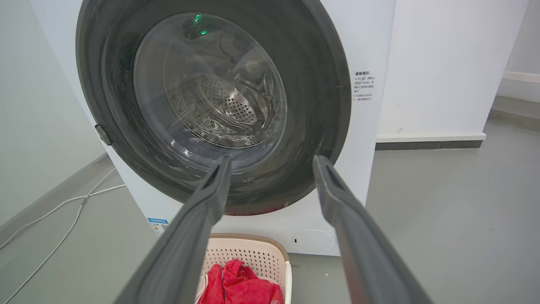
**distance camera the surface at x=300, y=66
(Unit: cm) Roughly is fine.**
It's roughly 30 cm from the lens.

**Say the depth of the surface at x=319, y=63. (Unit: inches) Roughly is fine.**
Maybe 11 in.

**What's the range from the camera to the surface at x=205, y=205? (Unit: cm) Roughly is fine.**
The depth is 8 cm.

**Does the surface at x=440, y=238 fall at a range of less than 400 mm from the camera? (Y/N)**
N.

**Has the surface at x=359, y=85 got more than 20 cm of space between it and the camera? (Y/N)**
Y.

